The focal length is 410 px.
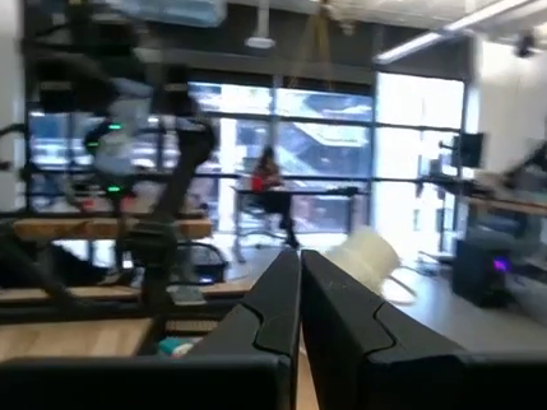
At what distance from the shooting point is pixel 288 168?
4683mm

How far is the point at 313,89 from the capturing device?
4.660 meters

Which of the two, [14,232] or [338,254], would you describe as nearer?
[338,254]

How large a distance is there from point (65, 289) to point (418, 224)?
4725mm

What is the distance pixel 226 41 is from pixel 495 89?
3.234 m

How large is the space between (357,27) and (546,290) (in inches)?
127.98

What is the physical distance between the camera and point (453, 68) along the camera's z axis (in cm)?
497.2

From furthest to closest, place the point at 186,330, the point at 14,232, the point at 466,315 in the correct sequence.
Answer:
the point at 466,315 > the point at 14,232 > the point at 186,330

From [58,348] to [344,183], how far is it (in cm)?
438.2

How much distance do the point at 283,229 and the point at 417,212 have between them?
1.698 meters

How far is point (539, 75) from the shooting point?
5.005 metres

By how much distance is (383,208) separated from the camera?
16.114 ft

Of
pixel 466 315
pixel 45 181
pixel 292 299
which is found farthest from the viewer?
pixel 466 315

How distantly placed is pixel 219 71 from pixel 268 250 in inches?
78.36

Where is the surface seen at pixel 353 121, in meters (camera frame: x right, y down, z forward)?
(0.926, -0.968, 4.779)

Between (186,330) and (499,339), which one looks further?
(499,339)

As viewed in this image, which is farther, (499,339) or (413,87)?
(413,87)

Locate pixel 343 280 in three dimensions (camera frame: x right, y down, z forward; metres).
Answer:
(0.014, 0.015, 0.084)

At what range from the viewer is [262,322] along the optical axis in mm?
67

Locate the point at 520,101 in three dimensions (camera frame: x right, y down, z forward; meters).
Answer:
(2.989, -1.257, 4.979)

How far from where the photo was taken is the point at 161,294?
727mm

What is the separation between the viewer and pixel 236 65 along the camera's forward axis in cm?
442.8

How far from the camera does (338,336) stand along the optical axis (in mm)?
69
